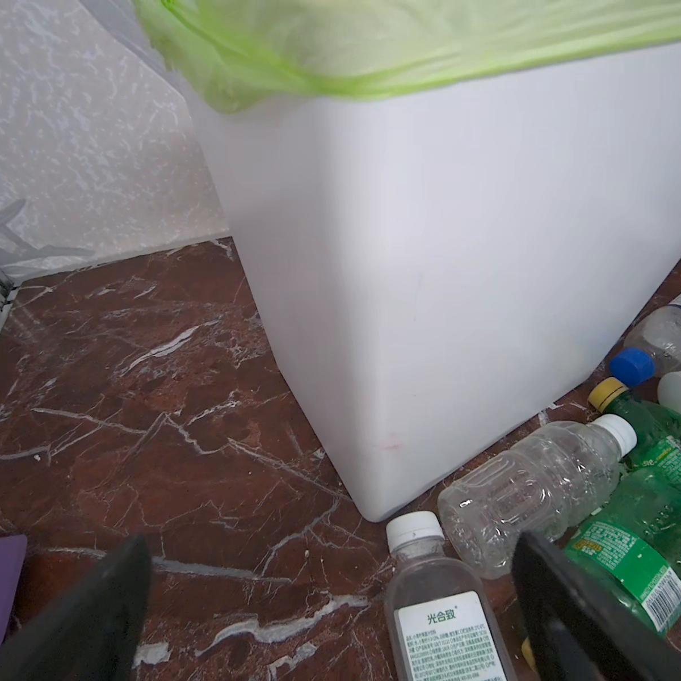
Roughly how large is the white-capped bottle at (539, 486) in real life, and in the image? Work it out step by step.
True span ≈ 16.8 cm
Edge pixels: (454, 545), (630, 425)
Span in pixels = √((630 − 454)² + (545 − 425)²) = 213 px
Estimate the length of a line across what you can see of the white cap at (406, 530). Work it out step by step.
True span ≈ 3.8 cm
Edge pixels: (387, 536), (438, 521)
Span in pixels = √((438 − 387)² + (536 − 521)²) = 53 px
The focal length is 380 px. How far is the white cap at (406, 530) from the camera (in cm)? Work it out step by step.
Distance from the camera = focal length × true span ÷ span in pixels = 380 × 3.8 ÷ 53 = 27.2 cm
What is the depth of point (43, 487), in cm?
35.5
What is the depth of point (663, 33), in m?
0.093
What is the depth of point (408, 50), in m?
0.074
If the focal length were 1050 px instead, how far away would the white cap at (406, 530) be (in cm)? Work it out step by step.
Distance from the camera = focal length × true span ÷ span in pixels = 1050 × 3.8 ÷ 53 = 75.3 cm
